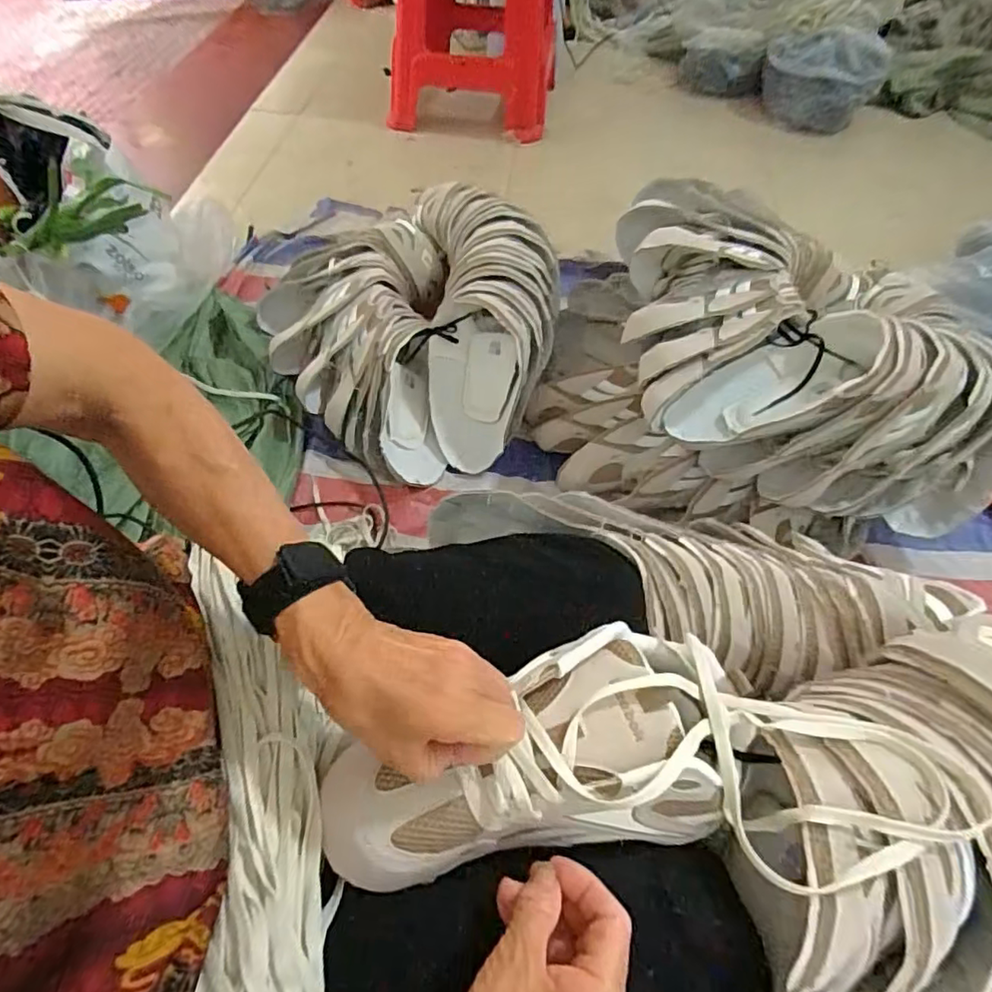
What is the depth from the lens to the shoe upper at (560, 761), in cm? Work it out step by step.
Opposite edges: (321, 790), (711, 726)
Actual size parallel to the image plane ≈ 23.3 cm
Size in pixels = √((711 − 321)² + (790 − 726)²) = 395 px
Focal length ≈ 590 px
Depth = focal length × actual size ÷ size in pixels = 590 × 23.3 ÷ 395 = 34.8 cm
